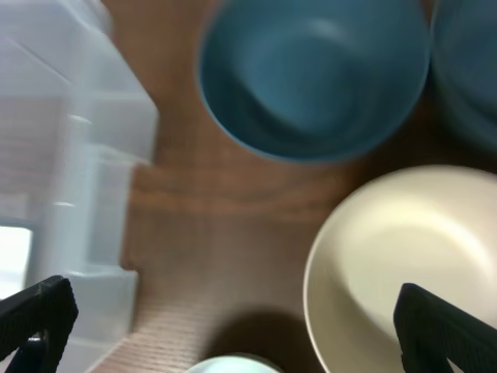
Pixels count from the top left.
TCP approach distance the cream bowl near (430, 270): 13.9 cm.
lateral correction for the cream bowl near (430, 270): Right.
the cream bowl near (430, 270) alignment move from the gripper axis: Right 15.6 cm, down 9.8 cm.
